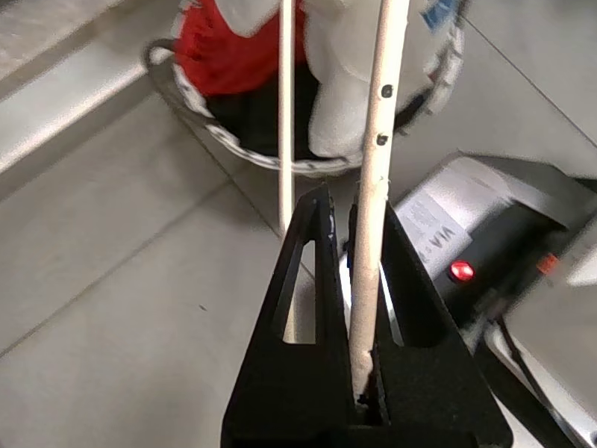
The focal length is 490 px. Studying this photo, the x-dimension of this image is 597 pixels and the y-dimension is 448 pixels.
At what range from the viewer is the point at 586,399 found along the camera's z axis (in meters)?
0.356

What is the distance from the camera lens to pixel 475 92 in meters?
0.957

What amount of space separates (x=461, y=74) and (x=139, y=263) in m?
0.720

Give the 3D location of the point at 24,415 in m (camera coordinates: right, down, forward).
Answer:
(-0.461, 0.322, 0.815)

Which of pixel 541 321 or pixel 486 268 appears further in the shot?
pixel 486 268

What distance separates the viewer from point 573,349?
1.124ft

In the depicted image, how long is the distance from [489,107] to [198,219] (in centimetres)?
60.0

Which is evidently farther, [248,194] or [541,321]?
[248,194]

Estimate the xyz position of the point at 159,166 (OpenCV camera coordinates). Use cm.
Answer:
(-26.4, -10.9, 92.3)

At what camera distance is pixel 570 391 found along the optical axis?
14.77 inches

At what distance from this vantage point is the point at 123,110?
929 millimetres

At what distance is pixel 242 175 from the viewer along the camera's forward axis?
3.020 ft

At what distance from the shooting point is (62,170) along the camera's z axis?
0.914 meters

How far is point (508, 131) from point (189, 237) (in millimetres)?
639

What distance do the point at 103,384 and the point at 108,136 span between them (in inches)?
17.93

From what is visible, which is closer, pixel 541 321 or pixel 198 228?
pixel 541 321

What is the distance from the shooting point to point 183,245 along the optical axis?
89.0cm

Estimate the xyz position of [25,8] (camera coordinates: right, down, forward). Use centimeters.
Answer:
(-40.5, -32.0, 71.5)

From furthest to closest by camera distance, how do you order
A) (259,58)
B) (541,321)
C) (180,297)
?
(180,297)
(259,58)
(541,321)

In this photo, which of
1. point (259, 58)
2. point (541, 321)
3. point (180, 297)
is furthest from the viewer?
point (180, 297)

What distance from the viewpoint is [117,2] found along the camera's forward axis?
28.37 inches

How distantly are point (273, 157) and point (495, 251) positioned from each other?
0.324 m

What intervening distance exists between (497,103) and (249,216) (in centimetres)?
53.1
